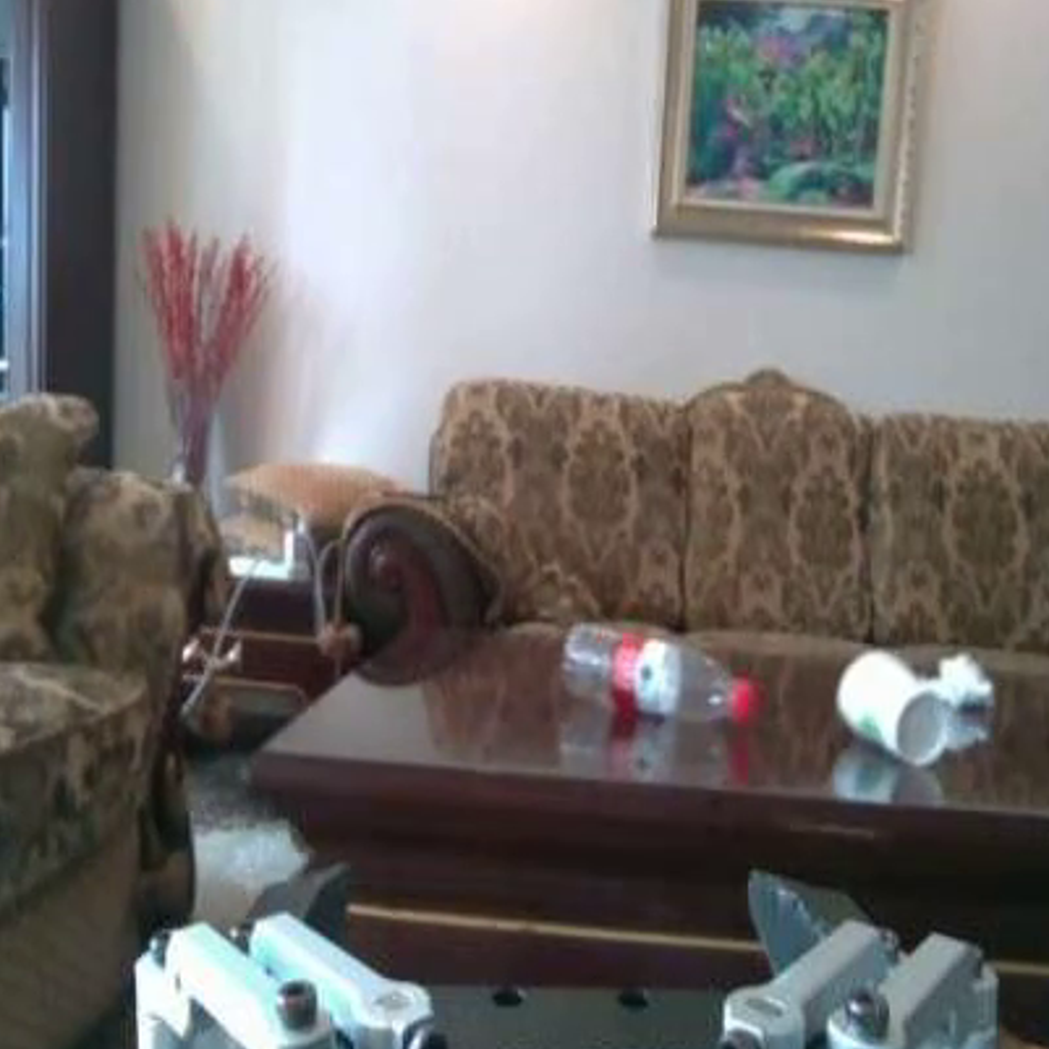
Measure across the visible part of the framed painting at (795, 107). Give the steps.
Actual span ≈ 81.8 cm
Edges: (666, 101), (914, 113)
Apparent span = sqrt((914 - 666)^2 + (113 - 101)^2) = 248 px
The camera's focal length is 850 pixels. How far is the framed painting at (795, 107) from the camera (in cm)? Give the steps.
Distance from the camera = focal length * actual span / apparent span = 850 * 81.8 / 248 = 280.4 cm
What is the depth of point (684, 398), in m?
2.91
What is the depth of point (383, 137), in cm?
292.1
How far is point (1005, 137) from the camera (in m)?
2.81
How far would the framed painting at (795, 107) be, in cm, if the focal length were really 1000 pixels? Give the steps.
Distance from the camera = focal length * actual span / apparent span = 1000 * 81.8 / 248 = 329.8 cm
